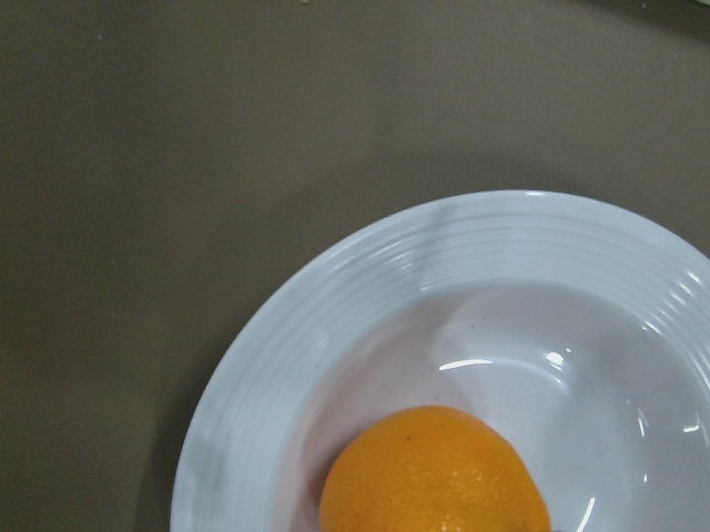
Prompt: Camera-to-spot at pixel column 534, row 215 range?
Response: The camera is separated from the spot at pixel column 534, row 215 by 17 cm.

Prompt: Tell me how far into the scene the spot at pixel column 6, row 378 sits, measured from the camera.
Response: The camera sees the spot at pixel column 6, row 378 at a depth of 19 cm.

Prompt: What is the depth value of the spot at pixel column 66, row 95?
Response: Seen from the camera, the spot at pixel column 66, row 95 lies at a depth of 18 cm.

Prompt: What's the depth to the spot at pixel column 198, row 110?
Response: The estimated depth of the spot at pixel column 198, row 110 from the camera is 19 cm.

